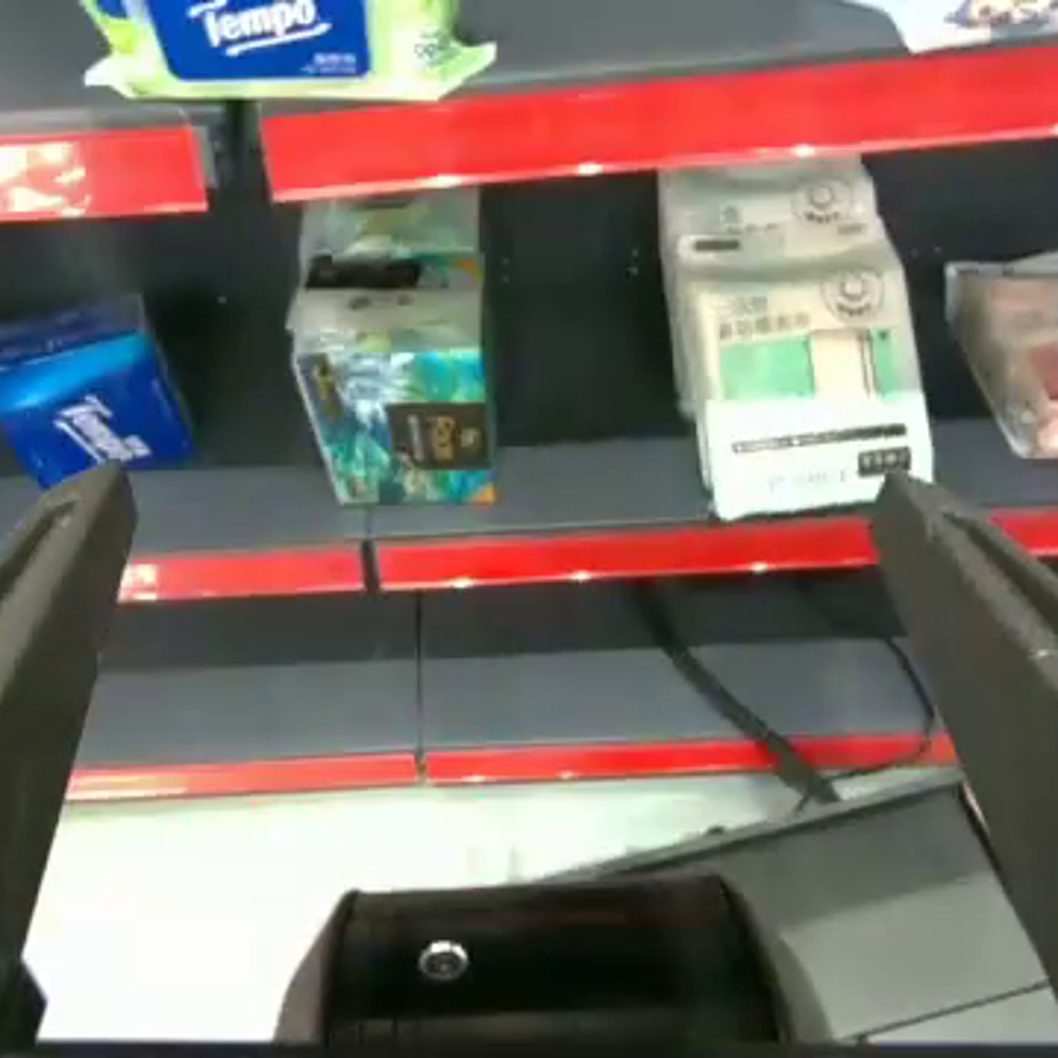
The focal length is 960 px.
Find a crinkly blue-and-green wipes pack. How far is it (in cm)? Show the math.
Position in the image: (198, 48)
Endpoints: (113, 49), (492, 49)
Apparent span = 492 - 113 = 379 px
True span: about 17.9 cm
Distance = focal length * true span / apparent span = 960 * 17.9 / 379 = 45.3 cm
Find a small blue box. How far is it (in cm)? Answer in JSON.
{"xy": [63, 371], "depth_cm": 77.1}
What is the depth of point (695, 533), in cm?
78.0
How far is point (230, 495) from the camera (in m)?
0.860
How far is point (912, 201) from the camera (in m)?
0.867
